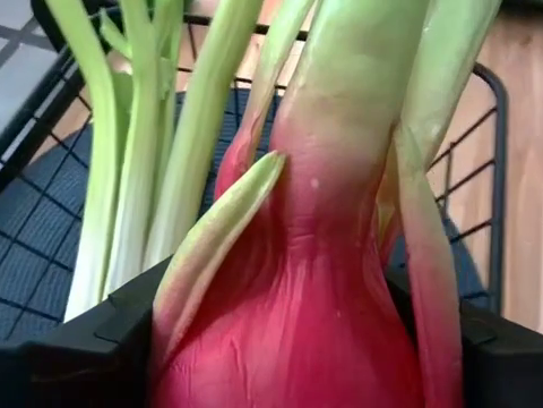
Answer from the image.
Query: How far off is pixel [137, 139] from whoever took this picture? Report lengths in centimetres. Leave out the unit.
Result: 18.5
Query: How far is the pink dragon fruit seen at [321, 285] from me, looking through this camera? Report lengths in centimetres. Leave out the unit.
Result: 7.2
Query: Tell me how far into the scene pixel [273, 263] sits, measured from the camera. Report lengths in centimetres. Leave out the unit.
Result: 7.5
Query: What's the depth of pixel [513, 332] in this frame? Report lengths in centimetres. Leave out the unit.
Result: 6.5
